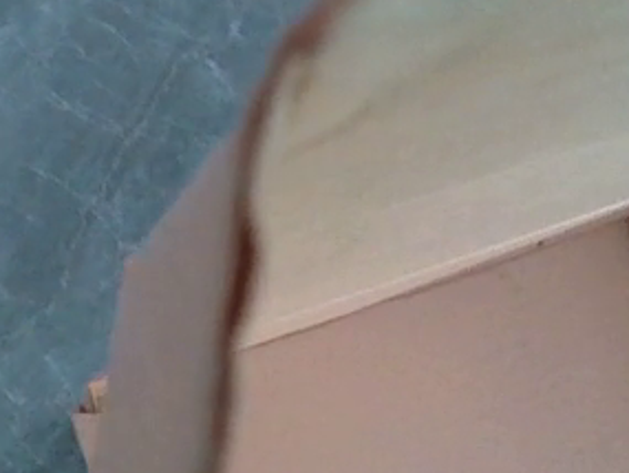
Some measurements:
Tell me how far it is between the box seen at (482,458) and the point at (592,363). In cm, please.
3.8

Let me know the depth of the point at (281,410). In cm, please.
20.2

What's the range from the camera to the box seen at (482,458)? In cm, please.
21.4

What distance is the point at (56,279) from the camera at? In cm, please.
20.2

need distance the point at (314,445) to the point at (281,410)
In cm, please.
1.1

